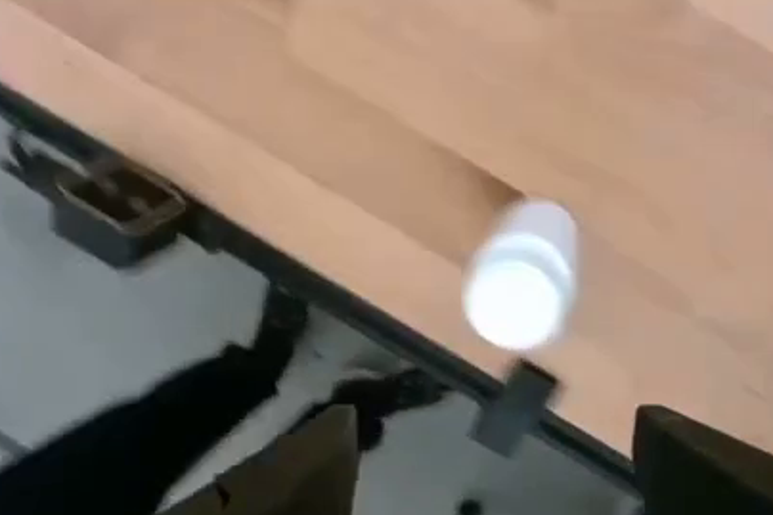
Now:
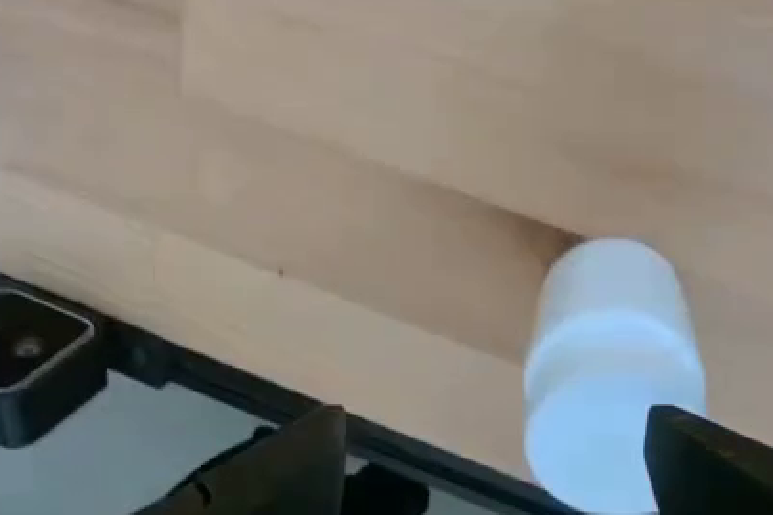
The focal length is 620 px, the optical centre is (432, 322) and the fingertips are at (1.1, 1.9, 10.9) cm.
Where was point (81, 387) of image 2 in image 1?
[162, 238]
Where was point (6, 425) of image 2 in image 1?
[119, 252]
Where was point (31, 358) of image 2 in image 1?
[140, 212]
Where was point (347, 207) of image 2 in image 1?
[373, 148]
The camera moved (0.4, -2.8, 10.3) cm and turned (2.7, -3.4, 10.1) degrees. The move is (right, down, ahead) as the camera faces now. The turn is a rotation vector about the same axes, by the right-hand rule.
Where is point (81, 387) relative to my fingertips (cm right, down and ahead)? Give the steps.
Same point in image 1: (162, 238)
Lens distortion: small
With the camera's turn undone = (162, 238) rotated by (-2.7, 3.4, -10.1) degrees = (198, 313)
Shift in x = 198 − 81 = 117 px
Pixels from centre = 198 − 432 = -234 px
Depth = (focal length × move right − pixels from centre × move ahead) ÷ shift = (620 × 0.4 − (-234) × 10.3) ÷ 117 = (248 − (-2410.2)) ÷ 117 = 2658.2 ÷ 117 = 22.7 cm
Right of the camera ≈ -13.0 cm
Down from the camera ≈ 2.4 cm
Offset = (right, down, depth) − fingertips = (-13.0, 2.4, 22.7) − (1.1, 1.9, 10.9) = (-14.1, 0.5, 11.8) cm
Between the fingers? no
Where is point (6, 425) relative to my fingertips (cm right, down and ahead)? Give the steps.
Same point in image 1: (119, 252)
Lens distortion: small
With the camera's turn undone = (119, 252) rotated by (-2.7, 3.4, -10.1) degrees = (160, 334)
Shift in x = 160 − 6 = 154 px
Pixels from centre = 160 − 432 = -272 px
Depth = (focal length × move right − pixels from centre × move ahead) ÷ shift = (620 × 0.4 − (-272) × 10.3) ÷ 154 = (248 − (-2801.6)) ÷ 154 = 3049.6 ÷ 154 = 19.8 cm
Right of the camera ≈ -13.8 cm
Down from the camera ≈ 3.3 cm
Offset = (right, down, depth) − fingertips = (-13.8, 3.3, 19.8) − (1.1, 1.9, 10.9) = (-14.9, 1.4, 8.9) cm
Between the fingers? no
